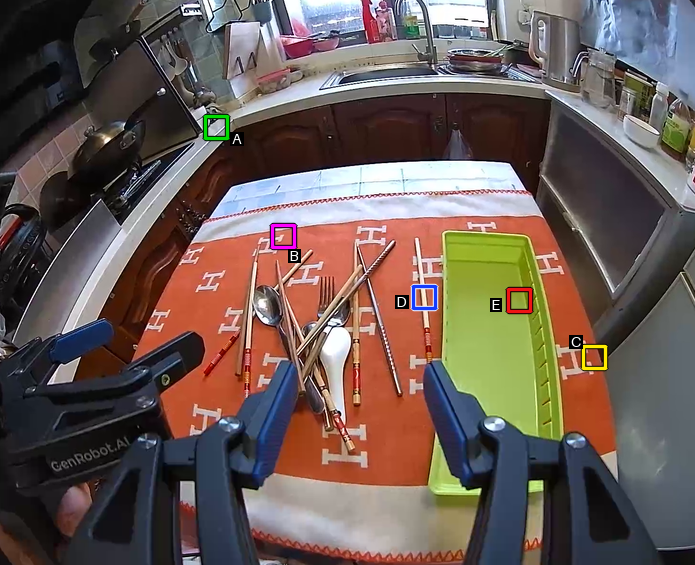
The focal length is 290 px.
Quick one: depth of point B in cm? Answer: 48.9 centimetres
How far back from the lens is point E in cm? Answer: 31.7 centimetres
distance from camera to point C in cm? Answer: 24.4 centimetres
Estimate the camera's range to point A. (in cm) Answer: 82.5 centimetres
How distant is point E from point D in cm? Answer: 12.3 centimetres
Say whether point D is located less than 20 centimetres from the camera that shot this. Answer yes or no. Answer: no
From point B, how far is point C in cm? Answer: 49.7 centimetres
